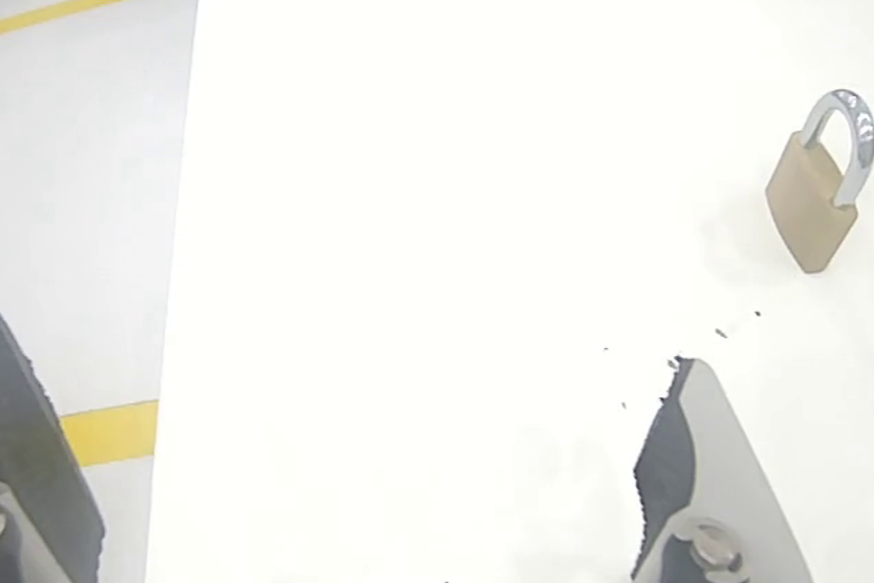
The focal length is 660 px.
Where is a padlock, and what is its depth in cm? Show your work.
Pixel: (818, 202)
Edge pixels: (789, 251), (859, 97)
Size in pixels = √((859 − 789)² + (251 − 97)²) = 169 px
True size ≈ 6.1 cm
Depth = focal length × true size / size in pixels = 660 × 6.1 / 169 = 23.8 cm
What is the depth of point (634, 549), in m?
0.207
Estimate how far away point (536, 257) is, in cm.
27.6
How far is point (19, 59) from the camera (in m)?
1.873
